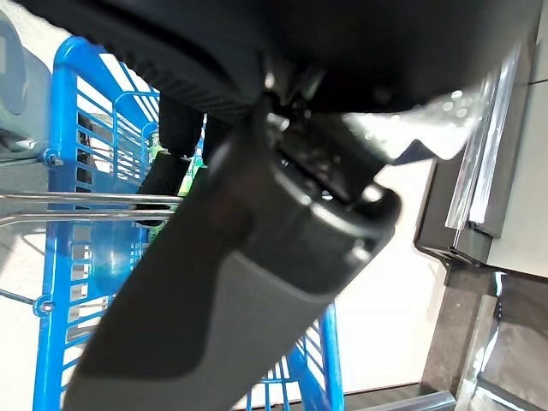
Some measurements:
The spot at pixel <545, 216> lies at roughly 90cm from the camera.
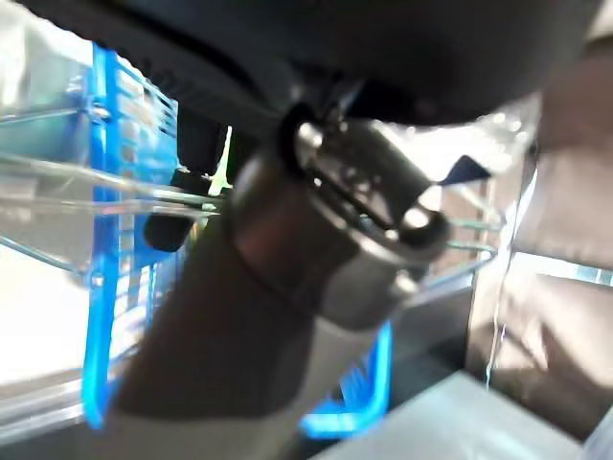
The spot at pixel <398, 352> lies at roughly 72cm from the camera.
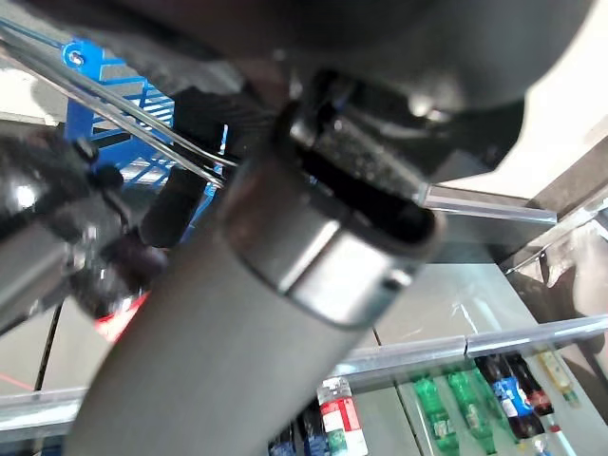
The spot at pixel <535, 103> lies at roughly 77cm from the camera.
